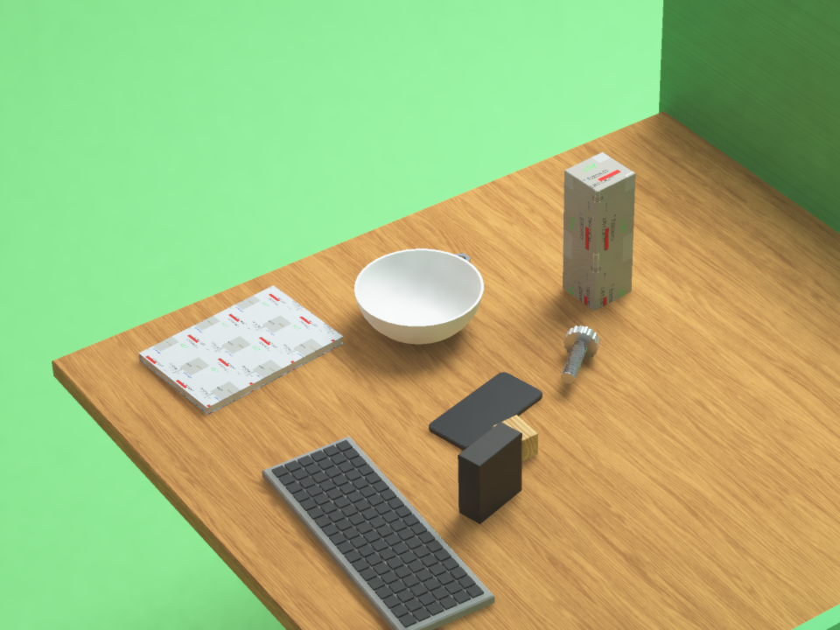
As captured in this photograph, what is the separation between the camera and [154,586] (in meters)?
4.00

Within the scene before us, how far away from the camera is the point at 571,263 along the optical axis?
351.6 cm

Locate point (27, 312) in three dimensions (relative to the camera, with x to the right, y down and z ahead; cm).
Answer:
(-71.6, -0.4, 458.0)

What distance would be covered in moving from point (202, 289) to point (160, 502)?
1.938ft

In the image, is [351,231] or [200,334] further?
[351,231]

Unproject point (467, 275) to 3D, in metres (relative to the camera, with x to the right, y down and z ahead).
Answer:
(0.067, -0.056, 3.509)

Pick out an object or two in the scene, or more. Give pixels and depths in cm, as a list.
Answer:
- phone (485, 409): 333.8 cm
- book (241, 349): 344.6 cm

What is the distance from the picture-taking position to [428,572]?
3078mm

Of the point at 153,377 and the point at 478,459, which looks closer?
the point at 478,459

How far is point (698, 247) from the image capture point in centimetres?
363.4

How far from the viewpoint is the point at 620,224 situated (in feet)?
11.36

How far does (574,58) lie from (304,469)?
2180 millimetres

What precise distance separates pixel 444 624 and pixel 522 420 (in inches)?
14.13

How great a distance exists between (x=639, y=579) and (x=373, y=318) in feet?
1.87

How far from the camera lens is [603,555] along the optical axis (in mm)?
3120

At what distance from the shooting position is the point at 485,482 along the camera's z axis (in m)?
3.14

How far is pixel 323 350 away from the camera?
135.92 inches

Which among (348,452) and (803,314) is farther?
(803,314)
